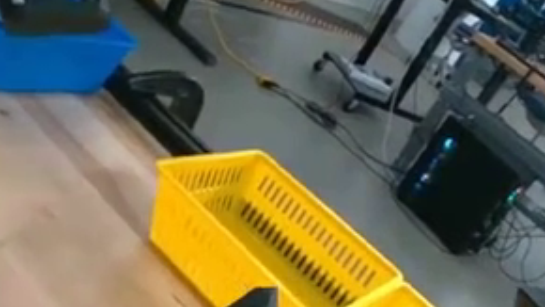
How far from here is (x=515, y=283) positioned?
2.72m

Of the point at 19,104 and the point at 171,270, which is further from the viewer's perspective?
the point at 19,104

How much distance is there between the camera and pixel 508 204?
2.57 metres

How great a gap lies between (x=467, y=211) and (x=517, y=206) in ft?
0.99

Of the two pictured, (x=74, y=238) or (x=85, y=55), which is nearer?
(x=74, y=238)

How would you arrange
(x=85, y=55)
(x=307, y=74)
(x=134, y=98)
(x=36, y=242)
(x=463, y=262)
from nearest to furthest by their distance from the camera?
(x=36, y=242) → (x=85, y=55) → (x=134, y=98) → (x=463, y=262) → (x=307, y=74)

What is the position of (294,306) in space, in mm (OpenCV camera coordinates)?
(13, 86, 339)

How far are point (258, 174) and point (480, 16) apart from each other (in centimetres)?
323.3

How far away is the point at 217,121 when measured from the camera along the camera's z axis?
8.879 ft

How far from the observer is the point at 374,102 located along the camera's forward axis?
3636 mm

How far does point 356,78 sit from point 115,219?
3.29 m

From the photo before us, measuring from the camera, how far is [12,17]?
1.157 ft

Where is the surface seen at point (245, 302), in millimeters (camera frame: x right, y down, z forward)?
(-4, 24, 98)

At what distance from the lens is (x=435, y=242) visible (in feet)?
8.86

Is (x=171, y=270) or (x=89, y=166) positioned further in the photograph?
(x=89, y=166)

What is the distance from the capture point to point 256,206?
0.48m

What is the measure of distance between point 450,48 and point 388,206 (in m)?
1.47

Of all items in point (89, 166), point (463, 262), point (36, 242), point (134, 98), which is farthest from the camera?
point (463, 262)

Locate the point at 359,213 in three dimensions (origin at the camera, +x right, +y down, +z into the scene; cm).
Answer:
(38.1, 26.0, 259.3)

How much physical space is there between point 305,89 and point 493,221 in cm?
141.3

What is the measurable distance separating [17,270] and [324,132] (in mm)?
2867

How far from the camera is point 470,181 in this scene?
103.42 inches

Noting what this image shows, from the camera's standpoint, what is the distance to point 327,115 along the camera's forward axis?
3.40m
